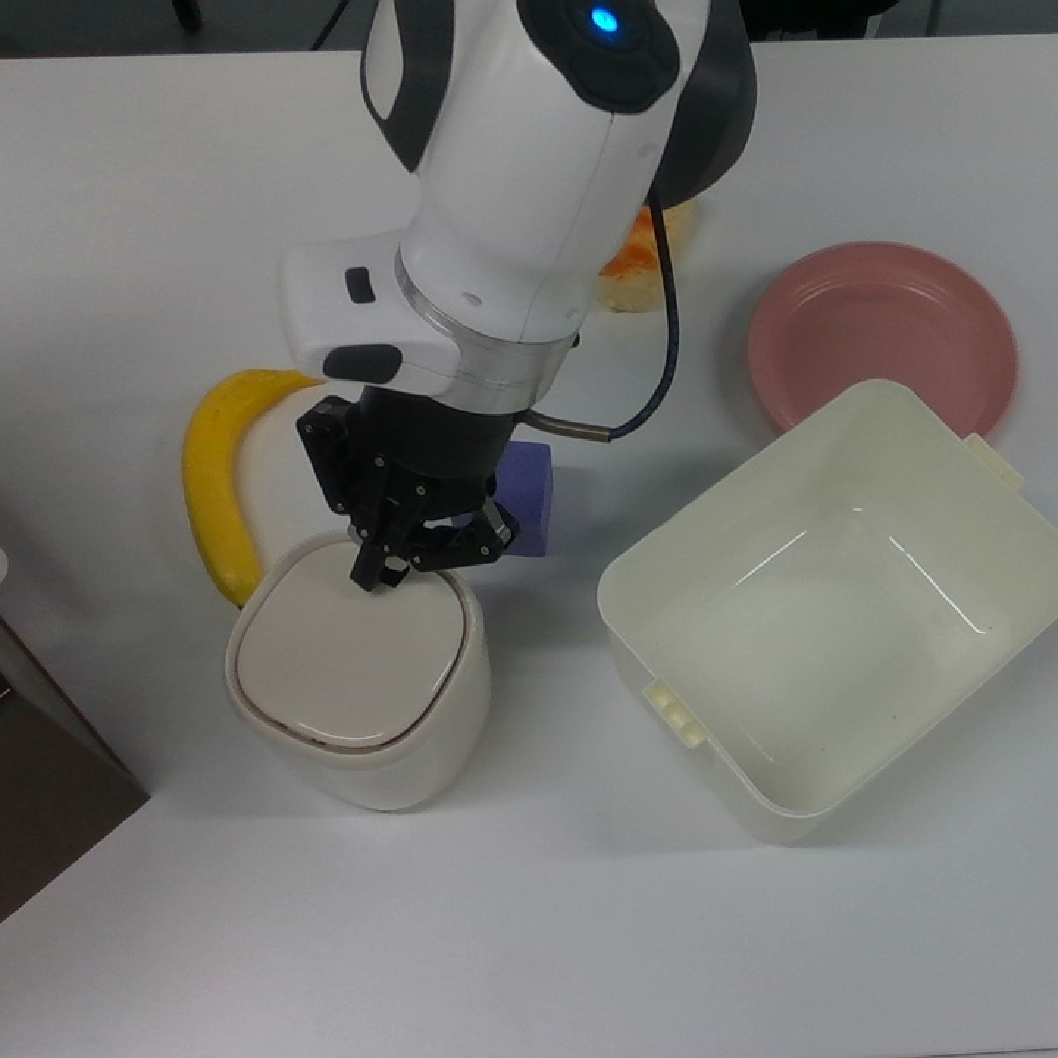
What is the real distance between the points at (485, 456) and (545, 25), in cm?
21.7
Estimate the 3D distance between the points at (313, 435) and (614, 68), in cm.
27.9
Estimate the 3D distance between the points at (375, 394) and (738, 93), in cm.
21.8
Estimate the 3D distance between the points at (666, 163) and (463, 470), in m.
0.17
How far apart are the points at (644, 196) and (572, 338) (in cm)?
8.0
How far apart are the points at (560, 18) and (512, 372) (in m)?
0.15
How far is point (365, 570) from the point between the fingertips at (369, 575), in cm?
1.1
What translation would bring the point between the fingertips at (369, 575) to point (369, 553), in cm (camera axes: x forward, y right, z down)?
-2.9, 0.7, -1.3
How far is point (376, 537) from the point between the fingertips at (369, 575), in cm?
4.1
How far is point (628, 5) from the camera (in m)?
0.50
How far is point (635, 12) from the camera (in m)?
0.50
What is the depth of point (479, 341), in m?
0.56
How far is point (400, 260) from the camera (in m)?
0.56
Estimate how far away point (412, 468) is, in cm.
62.3
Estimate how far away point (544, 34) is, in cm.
47.6
